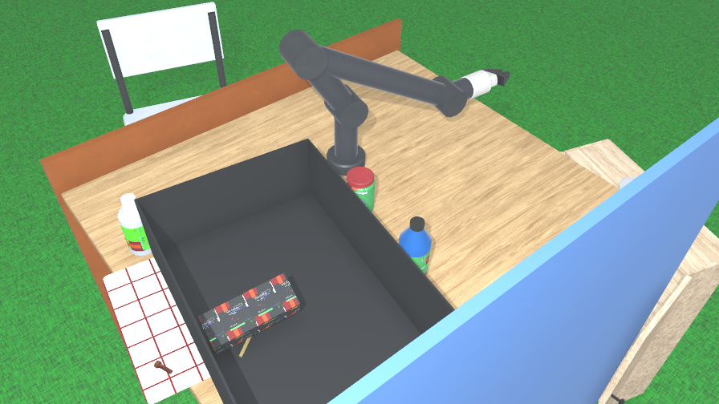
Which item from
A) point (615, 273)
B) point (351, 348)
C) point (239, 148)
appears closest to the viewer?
point (615, 273)

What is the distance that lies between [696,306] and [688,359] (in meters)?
0.588

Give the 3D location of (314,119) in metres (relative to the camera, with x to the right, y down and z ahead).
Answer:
(-0.126, -0.232, 1.729)

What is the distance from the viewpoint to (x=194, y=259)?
135.5cm

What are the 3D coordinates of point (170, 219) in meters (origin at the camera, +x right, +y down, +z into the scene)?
(-0.409, 0.037, 1.327)

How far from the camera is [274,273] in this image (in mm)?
1330

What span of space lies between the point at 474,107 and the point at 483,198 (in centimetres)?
38.4

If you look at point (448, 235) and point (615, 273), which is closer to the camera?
point (615, 273)

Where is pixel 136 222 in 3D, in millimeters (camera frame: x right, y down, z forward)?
(-472, 43, 1293)

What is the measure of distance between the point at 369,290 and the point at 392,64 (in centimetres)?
89.9

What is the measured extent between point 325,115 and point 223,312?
2.503 ft

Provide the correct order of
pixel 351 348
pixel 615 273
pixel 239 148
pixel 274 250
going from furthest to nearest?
pixel 239 148
pixel 274 250
pixel 351 348
pixel 615 273

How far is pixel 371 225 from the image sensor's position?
1.245m

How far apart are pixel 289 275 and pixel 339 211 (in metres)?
0.183

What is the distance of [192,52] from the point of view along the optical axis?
92.97 inches

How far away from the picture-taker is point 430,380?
30.37 inches

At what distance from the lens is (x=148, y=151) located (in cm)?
159.6

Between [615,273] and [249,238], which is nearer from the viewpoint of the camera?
[615,273]

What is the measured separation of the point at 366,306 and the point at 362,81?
1.672 ft

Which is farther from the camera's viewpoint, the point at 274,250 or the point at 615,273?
the point at 274,250

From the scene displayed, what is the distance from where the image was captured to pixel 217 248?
1377mm

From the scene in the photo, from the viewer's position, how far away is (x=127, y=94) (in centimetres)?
236.2

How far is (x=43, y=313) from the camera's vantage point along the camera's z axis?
7.515ft
